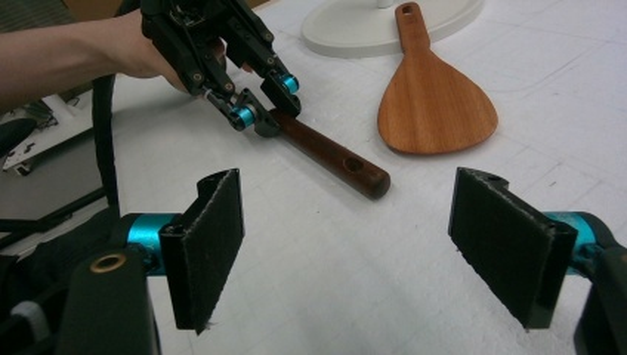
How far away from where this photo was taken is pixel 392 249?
0.541 ft

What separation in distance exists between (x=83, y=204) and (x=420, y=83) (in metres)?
1.591

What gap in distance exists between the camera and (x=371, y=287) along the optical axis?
15.4 centimetres

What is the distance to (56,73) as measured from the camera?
0.975 ft

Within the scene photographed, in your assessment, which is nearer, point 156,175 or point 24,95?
point 156,175

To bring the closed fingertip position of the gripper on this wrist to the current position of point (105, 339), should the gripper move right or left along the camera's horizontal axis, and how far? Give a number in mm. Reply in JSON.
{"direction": "left", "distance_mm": 39}

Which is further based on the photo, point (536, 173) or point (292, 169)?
point (292, 169)

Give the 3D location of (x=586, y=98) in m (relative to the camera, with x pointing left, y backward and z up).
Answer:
(-0.174, -0.202, 0.050)

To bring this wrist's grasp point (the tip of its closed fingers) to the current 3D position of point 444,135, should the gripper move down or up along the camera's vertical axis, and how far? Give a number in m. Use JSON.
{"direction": "up", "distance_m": 0.035}

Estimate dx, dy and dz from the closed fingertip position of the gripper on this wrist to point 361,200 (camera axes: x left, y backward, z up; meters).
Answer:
(-0.020, -0.080, -0.006)

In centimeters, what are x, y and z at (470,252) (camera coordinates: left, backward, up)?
(-4.6, -9.2, -2.2)

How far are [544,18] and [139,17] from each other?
35.3cm

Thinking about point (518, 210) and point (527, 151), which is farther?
point (527, 151)

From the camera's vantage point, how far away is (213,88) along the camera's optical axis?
0.776 feet

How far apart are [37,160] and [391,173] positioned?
7.746 feet

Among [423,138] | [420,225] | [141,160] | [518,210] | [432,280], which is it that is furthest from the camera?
[141,160]

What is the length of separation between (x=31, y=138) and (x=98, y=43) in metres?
2.247

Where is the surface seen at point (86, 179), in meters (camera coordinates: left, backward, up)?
(1.111, -1.563, -0.011)

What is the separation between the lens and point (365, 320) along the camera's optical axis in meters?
0.144

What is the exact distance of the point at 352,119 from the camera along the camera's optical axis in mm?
253

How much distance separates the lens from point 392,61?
30.2 centimetres

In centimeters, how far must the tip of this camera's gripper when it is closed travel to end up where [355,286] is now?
6.4

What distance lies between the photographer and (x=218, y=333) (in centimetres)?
15.8

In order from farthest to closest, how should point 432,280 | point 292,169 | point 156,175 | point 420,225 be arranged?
point 156,175 > point 292,169 > point 420,225 > point 432,280

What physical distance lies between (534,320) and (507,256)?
14 millimetres

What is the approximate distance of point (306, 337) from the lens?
0.145m

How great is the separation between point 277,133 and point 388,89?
9.3 centimetres
